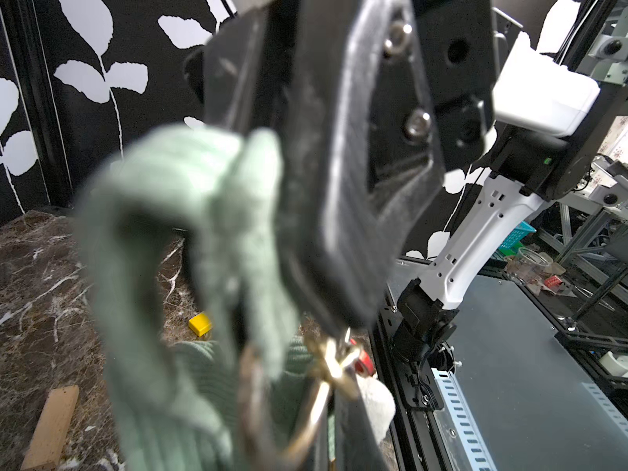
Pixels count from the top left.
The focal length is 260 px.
Quick one: the surface at <33, 280> or the surface at <538, 95>, which is farther out from the camera?

the surface at <33, 280>

If I'm looking through this camera, how far away is the surface at <580, 96>?

around 22.4 cm

Could you estimate how far the surface at <184, 19> is from the camera?

around 49.2 cm

